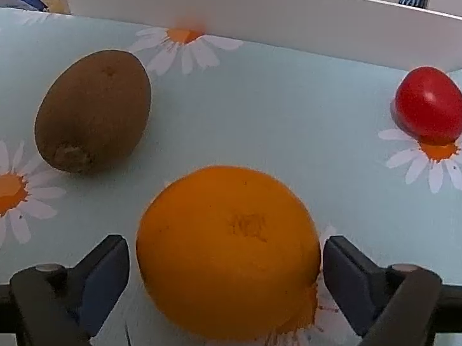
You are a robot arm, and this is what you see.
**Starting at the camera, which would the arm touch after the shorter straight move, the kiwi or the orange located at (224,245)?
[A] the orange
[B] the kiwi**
[A] the orange

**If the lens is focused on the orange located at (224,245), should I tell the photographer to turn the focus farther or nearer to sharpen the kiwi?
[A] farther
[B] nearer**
[A] farther

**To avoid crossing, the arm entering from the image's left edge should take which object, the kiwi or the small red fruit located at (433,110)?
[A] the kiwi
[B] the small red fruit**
[A] the kiwi

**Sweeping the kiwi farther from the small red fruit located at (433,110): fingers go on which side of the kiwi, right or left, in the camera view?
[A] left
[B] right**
[B] right

